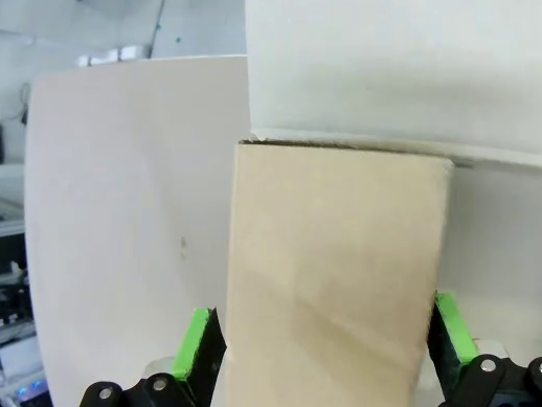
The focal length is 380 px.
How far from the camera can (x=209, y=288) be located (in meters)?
0.345

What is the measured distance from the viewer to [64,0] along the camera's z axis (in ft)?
5.436

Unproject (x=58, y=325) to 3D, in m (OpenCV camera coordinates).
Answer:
(-0.315, 0.180, 0.479)

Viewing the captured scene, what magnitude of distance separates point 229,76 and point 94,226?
0.775 feet

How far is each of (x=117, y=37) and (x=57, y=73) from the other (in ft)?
4.190

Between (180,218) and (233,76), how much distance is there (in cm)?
13.9

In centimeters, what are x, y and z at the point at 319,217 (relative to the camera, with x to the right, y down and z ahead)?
(2.2, 0.6, 16.9)

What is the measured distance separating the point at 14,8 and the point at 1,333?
6.739 ft

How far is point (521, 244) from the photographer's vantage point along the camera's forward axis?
22.6 centimetres

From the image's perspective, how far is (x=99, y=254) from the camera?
41.1 centimetres

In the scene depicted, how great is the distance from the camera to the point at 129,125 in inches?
14.67

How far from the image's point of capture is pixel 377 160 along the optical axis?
0.500ft

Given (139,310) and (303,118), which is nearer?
(303,118)

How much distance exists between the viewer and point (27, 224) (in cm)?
48.5

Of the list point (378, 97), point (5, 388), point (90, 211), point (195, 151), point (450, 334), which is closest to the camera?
point (450, 334)

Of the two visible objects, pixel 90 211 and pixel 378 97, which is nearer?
pixel 378 97

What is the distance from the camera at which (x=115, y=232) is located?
1.292 ft

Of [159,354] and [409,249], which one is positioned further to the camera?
[159,354]

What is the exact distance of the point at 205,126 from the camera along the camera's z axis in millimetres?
331

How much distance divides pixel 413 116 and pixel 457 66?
32 mm

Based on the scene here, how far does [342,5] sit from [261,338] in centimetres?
17.2

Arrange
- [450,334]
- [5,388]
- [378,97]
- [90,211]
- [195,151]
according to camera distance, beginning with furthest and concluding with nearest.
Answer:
[5,388]
[90,211]
[195,151]
[378,97]
[450,334]

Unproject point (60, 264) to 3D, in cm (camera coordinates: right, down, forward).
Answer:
(-28.4, 8.2, 45.3)
